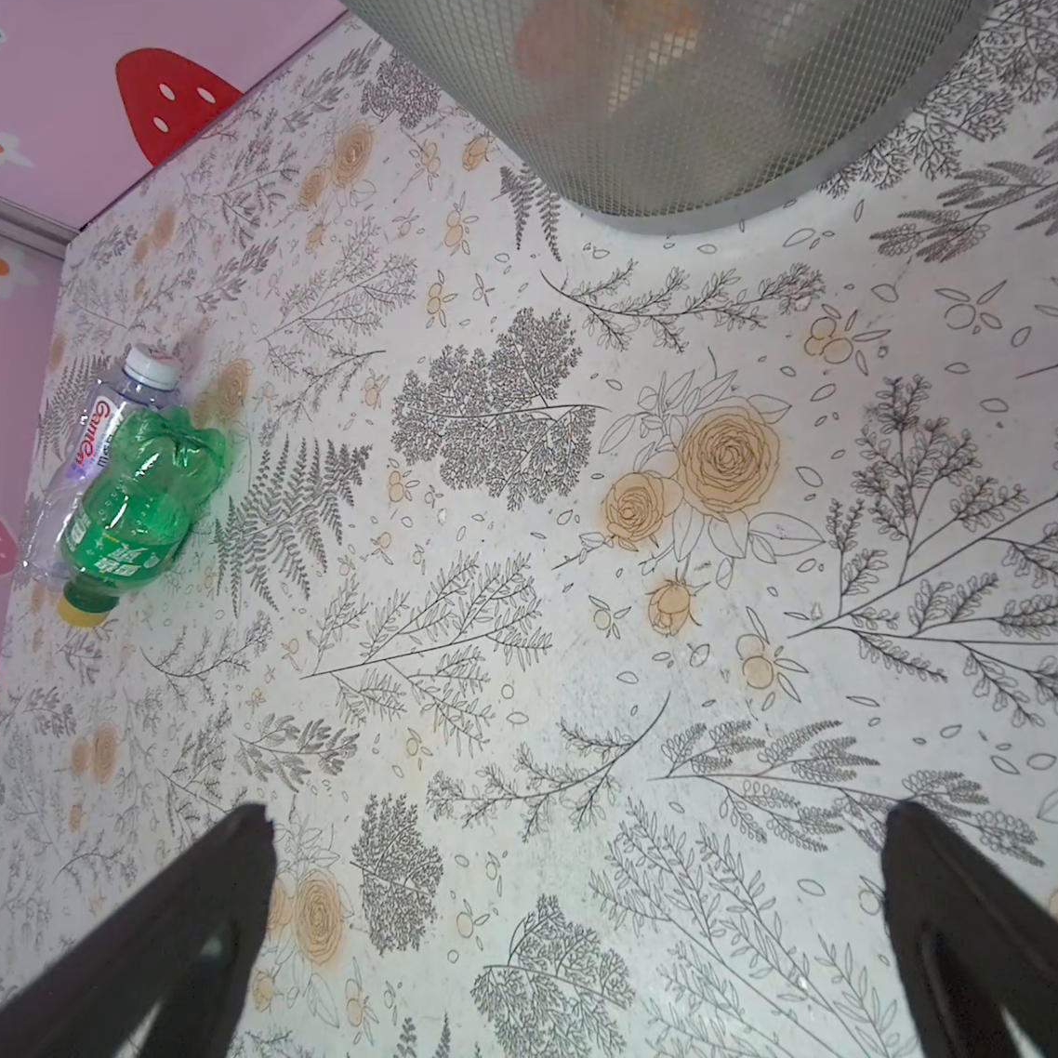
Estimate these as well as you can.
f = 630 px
1. Give the true size of the green bottle along its longest axis. Use a full sentence.
Tip to tip, the green bottle measures about 6.3 inches.
2. At what distance from the camera does the white cap appear? Use a full sentence.
Seen from the camera, the white cap lies at a depth of 17.4 inches.
